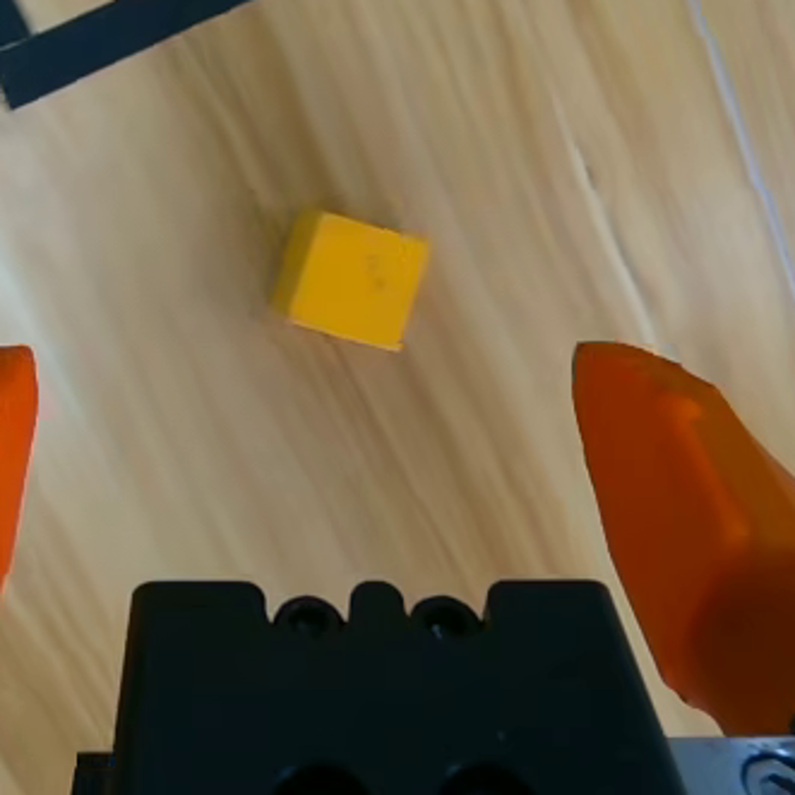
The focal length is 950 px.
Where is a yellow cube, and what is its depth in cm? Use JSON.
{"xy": [351, 275], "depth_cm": 32.0}
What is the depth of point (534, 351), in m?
0.379
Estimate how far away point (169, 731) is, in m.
0.070
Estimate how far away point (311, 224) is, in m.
0.326
